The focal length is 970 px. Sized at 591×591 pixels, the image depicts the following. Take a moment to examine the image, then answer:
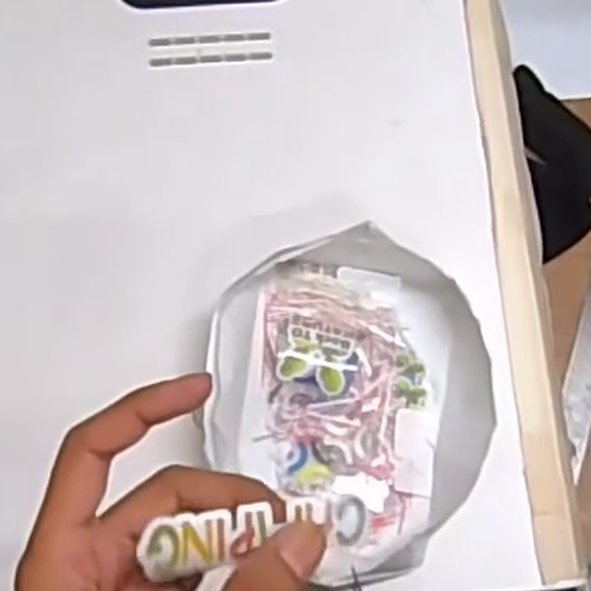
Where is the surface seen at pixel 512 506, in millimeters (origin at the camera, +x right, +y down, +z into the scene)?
(129, 126, 573)

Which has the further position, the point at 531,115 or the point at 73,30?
the point at 531,115

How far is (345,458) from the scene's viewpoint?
1.866 feet

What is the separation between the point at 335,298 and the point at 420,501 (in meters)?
0.13

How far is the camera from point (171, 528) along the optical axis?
31.0 cm

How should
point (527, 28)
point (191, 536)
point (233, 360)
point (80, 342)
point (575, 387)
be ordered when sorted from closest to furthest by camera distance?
point (191, 536), point (233, 360), point (80, 342), point (575, 387), point (527, 28)

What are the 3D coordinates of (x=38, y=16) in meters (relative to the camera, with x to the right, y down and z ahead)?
(-0.175, -0.190, 0.668)

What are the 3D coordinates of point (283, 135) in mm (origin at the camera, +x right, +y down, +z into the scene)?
(-8, -106, 648)

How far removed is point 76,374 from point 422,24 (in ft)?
1.08

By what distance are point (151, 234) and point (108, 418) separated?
0.32 meters

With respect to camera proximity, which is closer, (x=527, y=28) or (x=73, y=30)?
(x=73, y=30)

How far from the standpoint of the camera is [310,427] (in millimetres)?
573

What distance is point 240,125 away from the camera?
650 millimetres

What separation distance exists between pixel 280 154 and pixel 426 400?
0.19 meters

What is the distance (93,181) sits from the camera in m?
0.64

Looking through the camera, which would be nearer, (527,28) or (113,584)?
(113,584)

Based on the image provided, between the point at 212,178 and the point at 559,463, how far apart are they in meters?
0.29

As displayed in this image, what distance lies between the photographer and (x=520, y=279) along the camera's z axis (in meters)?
0.62

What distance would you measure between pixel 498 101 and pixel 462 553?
299 mm

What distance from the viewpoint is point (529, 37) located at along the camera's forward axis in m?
1.05

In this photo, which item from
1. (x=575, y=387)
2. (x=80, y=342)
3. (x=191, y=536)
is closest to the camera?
(x=191, y=536)

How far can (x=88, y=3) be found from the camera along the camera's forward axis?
67.3cm

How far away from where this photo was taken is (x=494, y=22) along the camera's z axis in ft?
2.21
